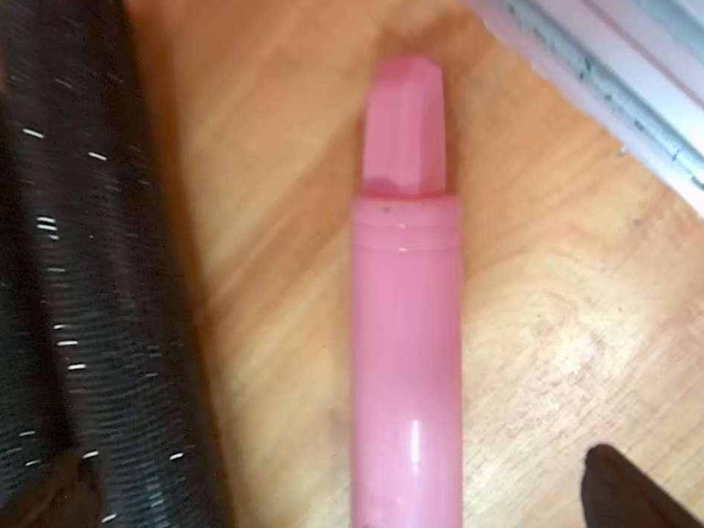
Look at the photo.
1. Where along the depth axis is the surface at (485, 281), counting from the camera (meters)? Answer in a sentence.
The range from the camera to the surface at (485, 281) is 0.164 meters.
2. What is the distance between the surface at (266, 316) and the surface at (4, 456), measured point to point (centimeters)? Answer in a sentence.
The distance of the surface at (266, 316) from the surface at (4, 456) is about 9.1 centimeters.
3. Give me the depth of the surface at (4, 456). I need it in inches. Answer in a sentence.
Measured from the camera, the surface at (4, 456) is 6.5 inches away.
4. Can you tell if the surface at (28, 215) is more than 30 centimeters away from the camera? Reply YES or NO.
NO.
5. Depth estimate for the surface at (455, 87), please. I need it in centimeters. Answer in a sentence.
From the viewpoint of this photo, the surface at (455, 87) is 15.0 centimeters away.
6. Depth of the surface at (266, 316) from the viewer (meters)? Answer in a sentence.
Along the camera's viewing axis, the surface at (266, 316) is 0.176 meters out.
